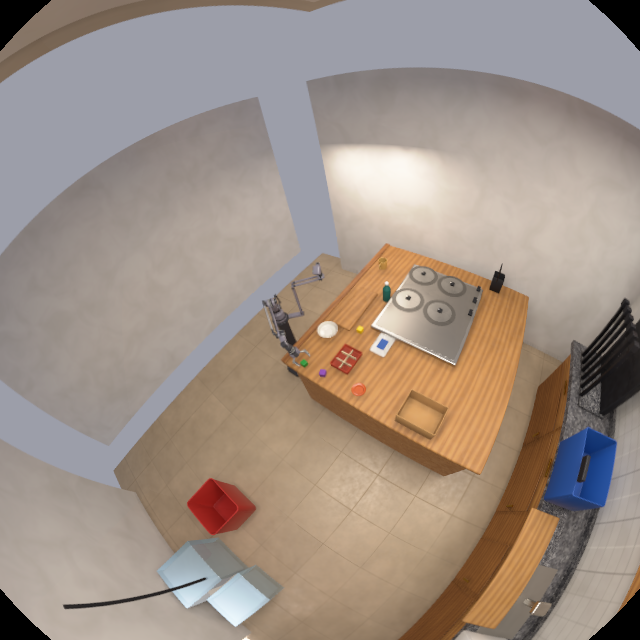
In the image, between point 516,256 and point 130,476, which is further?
point 130,476

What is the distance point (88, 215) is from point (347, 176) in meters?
3.07

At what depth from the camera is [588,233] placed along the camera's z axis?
126.2cm

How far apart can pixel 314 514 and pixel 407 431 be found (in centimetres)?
136.9

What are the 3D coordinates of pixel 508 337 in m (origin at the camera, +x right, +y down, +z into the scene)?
(1.686, 0.156, 1.811)

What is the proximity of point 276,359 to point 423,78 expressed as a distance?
358.1cm

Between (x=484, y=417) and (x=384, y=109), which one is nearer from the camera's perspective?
(x=484, y=417)

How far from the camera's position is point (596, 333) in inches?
65.70

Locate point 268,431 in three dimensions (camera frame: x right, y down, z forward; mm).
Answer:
(-582, 1260, 2616)

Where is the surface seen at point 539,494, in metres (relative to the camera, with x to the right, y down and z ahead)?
(1.655, 1.316, 1.040)

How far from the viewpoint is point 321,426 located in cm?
256.4

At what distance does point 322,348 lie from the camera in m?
2.13

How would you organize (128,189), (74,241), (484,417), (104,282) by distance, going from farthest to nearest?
(104,282)
(128,189)
(74,241)
(484,417)

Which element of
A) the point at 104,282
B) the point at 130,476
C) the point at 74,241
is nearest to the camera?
the point at 74,241

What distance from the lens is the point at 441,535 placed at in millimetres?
1556

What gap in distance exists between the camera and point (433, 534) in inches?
62.45

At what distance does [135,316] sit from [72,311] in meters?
0.88

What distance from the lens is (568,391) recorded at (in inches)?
53.01

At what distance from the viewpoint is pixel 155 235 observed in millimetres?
2480

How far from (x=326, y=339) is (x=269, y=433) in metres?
1.34

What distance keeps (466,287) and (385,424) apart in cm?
156.9

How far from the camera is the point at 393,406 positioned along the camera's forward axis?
1692 mm

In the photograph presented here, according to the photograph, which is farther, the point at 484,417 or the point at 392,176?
the point at 392,176
